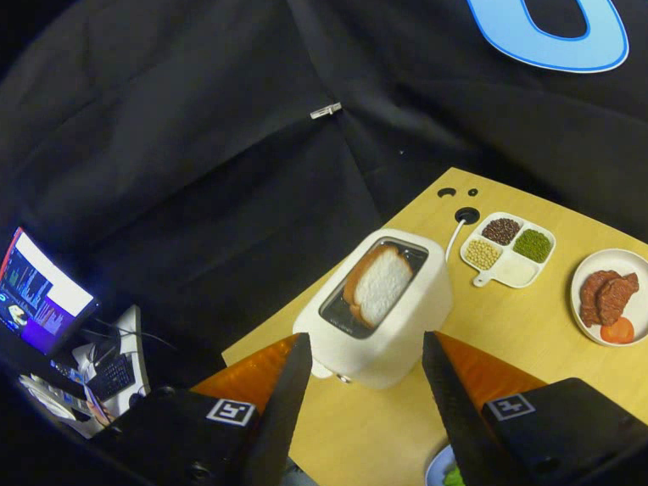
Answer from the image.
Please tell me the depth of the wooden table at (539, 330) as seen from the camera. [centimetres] 31.7 cm.
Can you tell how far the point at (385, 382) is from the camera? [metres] 0.334 m.
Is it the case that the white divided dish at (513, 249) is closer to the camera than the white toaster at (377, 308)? No.
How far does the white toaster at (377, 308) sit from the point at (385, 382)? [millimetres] 141 mm.
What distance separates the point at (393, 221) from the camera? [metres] 0.646 m.
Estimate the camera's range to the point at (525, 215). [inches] 18.8 in.
